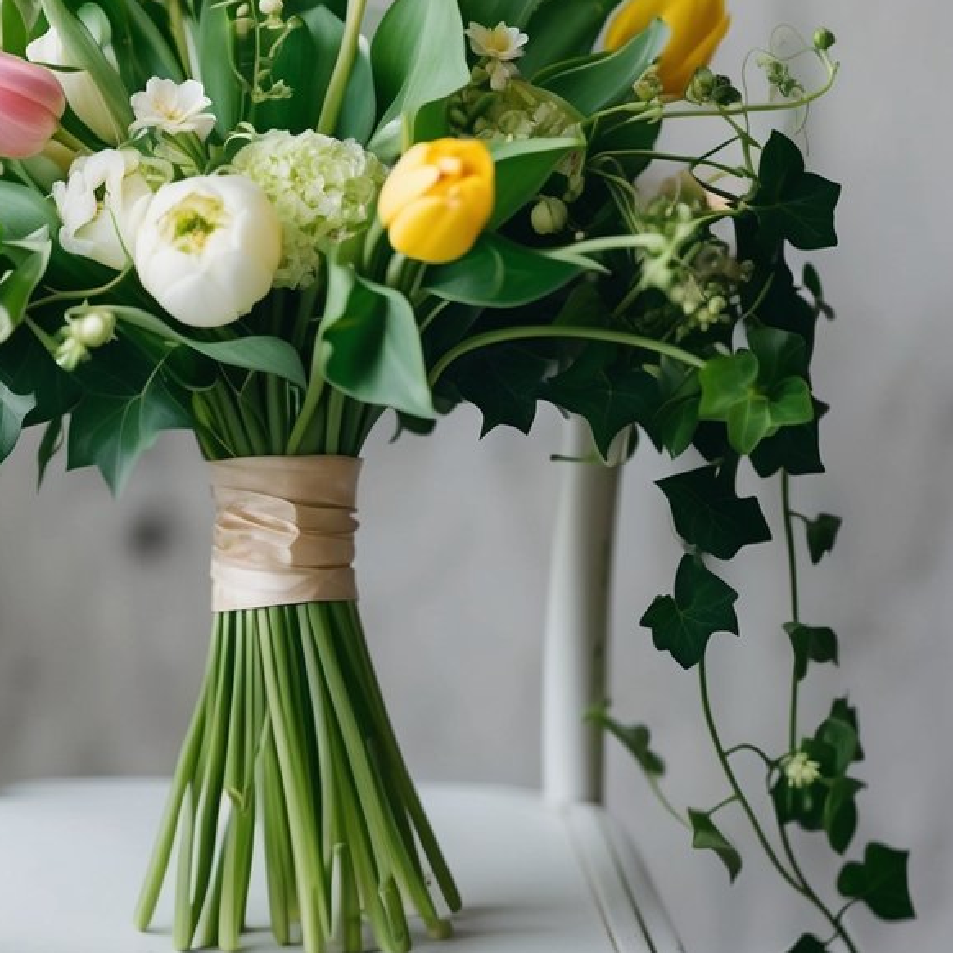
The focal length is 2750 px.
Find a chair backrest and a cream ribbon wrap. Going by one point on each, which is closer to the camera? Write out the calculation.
Chair backrest: at (559, 623), depth ≈ 144.8 cm
Cream ribbon wrap: at (282, 529), depth ≈ 117.4 cm
Compare the depths: 117.4 < 144.8
Closer to the camera: cream ribbon wrap
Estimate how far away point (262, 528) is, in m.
1.178
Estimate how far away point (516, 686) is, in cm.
179.5
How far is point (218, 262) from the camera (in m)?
1.071
